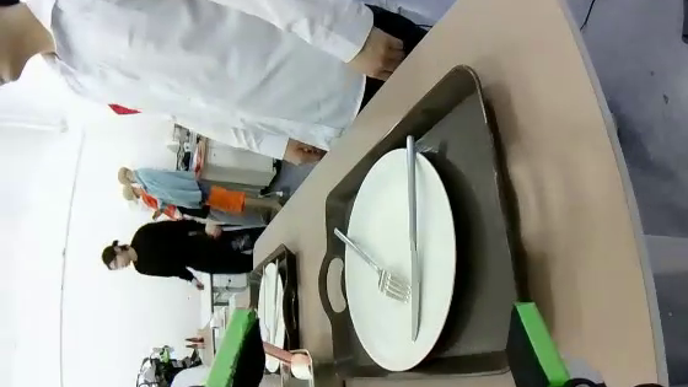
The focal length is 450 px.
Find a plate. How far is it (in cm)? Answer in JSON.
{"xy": [377, 219], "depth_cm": 56.9}
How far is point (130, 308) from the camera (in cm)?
380.6
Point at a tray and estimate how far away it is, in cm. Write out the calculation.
Position in the image: (451, 124)
Edges: (411, 110), (428, 375)
Apparent size = √((428 - 411)² + (375 - 110)²) = 266 px
Actual size ≈ 28.9 cm
Depth = focal length · actual size / apparent size = 450 · 28.9 / 266 = 48.9 cm
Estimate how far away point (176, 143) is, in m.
4.56
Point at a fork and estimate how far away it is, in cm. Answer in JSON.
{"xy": [391, 284], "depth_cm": 52.1}
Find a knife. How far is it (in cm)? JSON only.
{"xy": [410, 141], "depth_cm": 48.5}
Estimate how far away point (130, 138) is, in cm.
426.3
